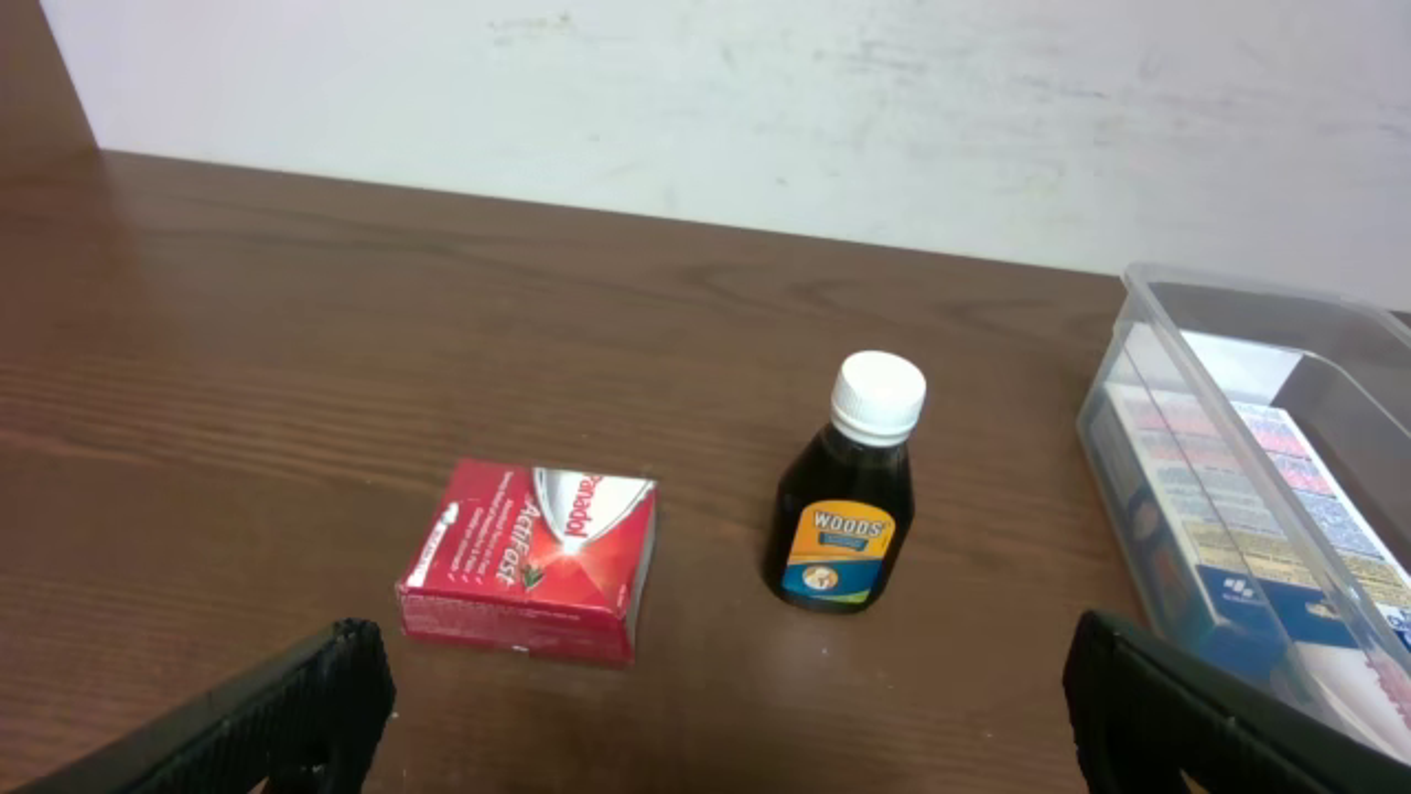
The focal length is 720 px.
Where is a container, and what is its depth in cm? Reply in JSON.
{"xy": [1262, 598], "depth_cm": 27.3}
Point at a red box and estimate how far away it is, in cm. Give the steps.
Location: (525, 574)
Edges: (425, 544), (643, 573)
Apparent size = √((643 - 425)² + (573 - 544)²) = 220 px
Actual size ≈ 8.3 cm
Depth = focal length × actual size / apparent size = 720 × 8.3 / 220 = 27.2 cm
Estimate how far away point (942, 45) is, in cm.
51.2
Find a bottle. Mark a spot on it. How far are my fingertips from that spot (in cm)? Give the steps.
Where the fingertips would meet: at (703, 652), depth ≈ 9.5 cm
Bottle: at (845, 506), depth ≈ 26.2 cm
Forward = object depth - fingertip depth = 26.2 - 9.5 = 16.7 cm
Right of the fingertips ≈ 5.0 cm
Down from the fingertips ≈ 0.5 cm
Distance = √(forward² + right² + down²) = √(16.7² + 5.0² + 0.5²) = 17.4 cm
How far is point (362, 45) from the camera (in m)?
0.54
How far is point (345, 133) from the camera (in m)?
0.59
